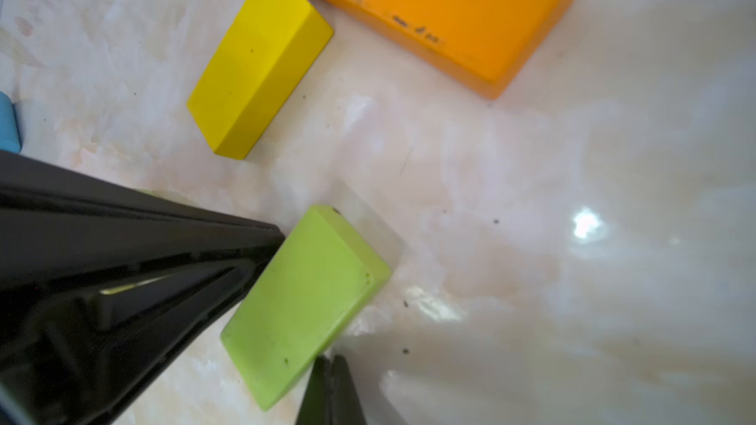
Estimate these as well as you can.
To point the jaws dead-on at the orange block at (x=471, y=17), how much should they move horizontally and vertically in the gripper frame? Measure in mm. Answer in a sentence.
The in-plane displacement from the gripper axis to the orange block at (x=471, y=17) amounts to 32 millimeters right and 97 millimeters up.

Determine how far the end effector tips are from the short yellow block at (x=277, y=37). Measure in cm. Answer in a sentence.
The short yellow block at (x=277, y=37) is located 11.0 centimeters from the end effector's fingertips.

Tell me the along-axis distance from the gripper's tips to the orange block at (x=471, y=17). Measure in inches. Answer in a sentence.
The gripper's remaining advance to be level with the orange block at (x=471, y=17) is 0.8 inches.

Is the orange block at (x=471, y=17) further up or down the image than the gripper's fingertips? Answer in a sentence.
In the image, the orange block at (x=471, y=17) appears further up.

